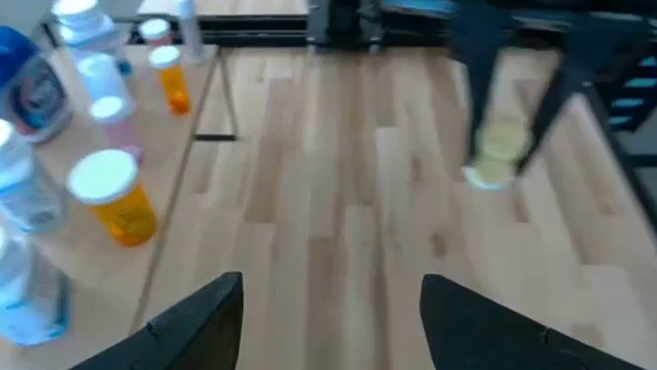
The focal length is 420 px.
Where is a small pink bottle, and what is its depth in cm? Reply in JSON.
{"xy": [112, 111], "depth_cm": 33.9}
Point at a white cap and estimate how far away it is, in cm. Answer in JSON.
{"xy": [104, 173], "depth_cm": 29.2}
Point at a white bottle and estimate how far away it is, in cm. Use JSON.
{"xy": [11, 177], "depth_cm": 30.2}
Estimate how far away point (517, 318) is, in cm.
7.9
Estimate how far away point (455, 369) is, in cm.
8.7
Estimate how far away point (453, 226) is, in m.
0.514
